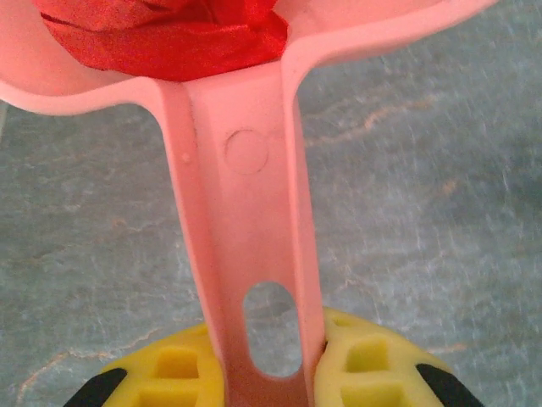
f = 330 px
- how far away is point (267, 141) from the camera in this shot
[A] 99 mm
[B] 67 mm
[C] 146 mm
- B
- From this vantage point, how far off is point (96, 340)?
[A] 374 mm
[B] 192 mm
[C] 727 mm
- A
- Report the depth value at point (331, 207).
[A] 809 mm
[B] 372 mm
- B
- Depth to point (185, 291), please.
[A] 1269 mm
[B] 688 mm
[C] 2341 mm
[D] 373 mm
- D
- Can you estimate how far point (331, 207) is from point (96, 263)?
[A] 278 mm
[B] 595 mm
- A
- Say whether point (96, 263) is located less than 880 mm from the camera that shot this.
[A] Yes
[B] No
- A
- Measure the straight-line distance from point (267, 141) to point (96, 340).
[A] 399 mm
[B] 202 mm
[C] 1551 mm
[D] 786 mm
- A
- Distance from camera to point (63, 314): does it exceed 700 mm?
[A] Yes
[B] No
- B
